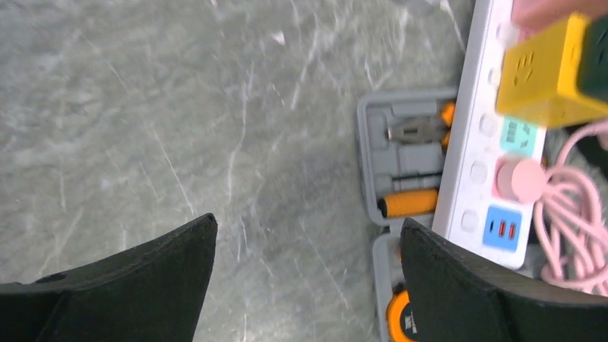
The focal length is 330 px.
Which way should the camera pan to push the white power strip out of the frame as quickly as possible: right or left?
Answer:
Left
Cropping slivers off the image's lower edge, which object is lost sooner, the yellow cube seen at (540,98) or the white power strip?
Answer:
The white power strip
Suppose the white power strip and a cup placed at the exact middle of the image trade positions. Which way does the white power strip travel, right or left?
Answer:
Left
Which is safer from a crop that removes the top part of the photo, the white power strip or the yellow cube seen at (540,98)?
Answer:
The white power strip
